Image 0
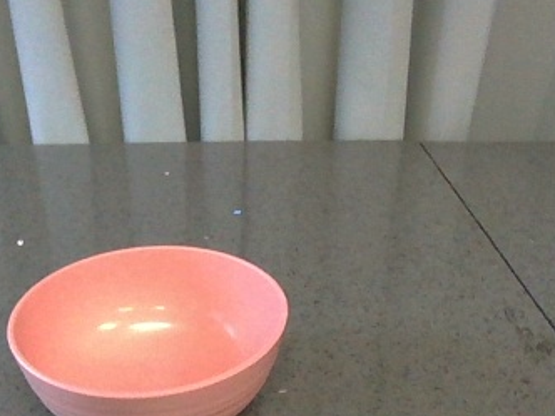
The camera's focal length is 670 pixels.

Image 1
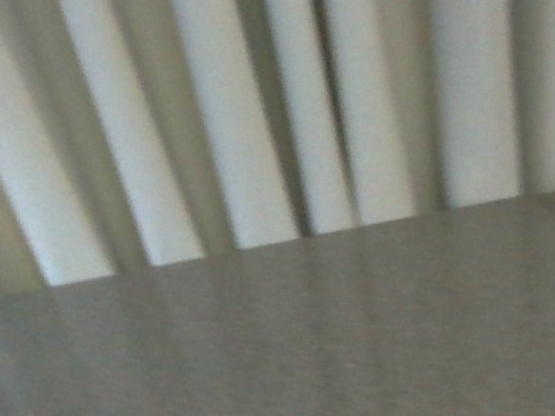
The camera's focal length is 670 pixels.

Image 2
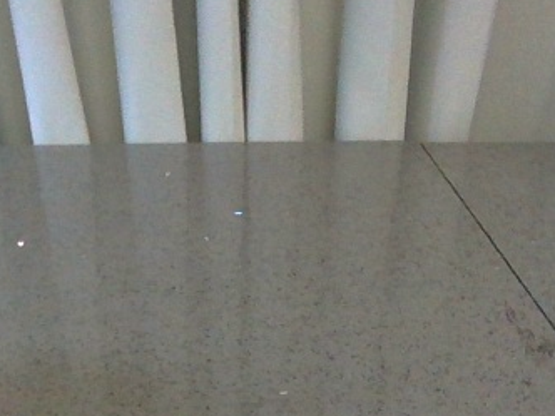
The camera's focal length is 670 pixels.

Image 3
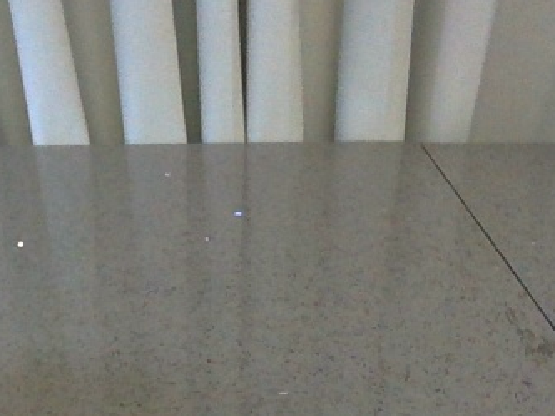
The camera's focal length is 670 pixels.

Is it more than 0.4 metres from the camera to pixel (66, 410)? Nope.
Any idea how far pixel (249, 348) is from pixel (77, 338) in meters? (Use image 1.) 0.185
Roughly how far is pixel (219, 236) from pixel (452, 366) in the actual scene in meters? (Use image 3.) 0.216
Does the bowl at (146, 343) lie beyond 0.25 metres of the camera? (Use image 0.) Yep.
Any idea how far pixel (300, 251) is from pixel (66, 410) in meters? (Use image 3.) 0.223
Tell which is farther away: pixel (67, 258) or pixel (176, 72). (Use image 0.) pixel (176, 72)
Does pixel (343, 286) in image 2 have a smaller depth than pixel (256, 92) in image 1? Yep.
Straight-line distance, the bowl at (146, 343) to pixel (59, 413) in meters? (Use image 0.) 0.095
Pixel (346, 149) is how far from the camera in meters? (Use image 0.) 0.703
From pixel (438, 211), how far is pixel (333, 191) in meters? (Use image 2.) 0.093
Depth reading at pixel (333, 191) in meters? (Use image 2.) 0.605
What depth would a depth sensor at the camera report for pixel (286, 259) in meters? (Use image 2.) 0.486
